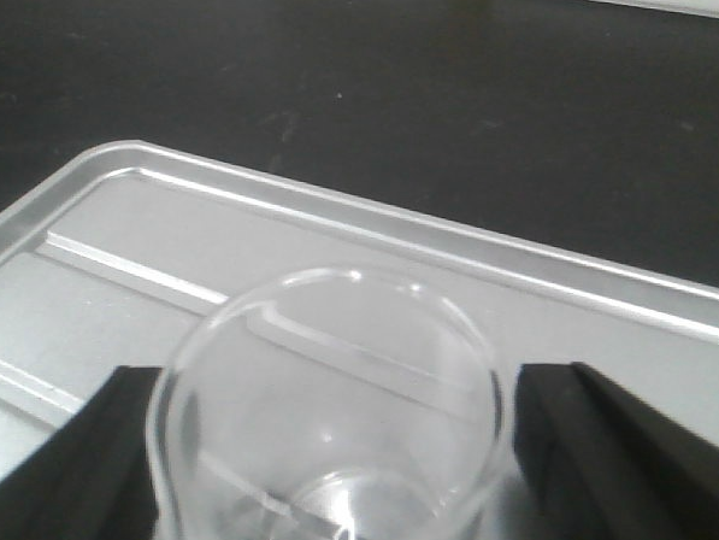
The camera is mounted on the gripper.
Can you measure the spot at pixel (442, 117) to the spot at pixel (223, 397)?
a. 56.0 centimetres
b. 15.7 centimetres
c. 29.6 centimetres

b.

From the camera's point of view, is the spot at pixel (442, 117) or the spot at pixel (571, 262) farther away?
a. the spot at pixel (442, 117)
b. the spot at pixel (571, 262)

a.

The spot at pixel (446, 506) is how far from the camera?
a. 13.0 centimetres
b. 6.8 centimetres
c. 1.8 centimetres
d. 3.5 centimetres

a.

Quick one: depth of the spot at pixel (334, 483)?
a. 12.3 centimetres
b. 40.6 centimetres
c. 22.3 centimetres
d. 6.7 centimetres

a.

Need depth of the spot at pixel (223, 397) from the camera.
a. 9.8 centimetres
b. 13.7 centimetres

b.

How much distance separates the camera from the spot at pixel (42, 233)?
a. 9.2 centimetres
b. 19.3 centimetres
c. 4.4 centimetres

b.

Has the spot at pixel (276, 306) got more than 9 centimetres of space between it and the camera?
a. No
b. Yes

b.

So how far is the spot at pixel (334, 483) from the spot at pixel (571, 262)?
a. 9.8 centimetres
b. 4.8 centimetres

a.

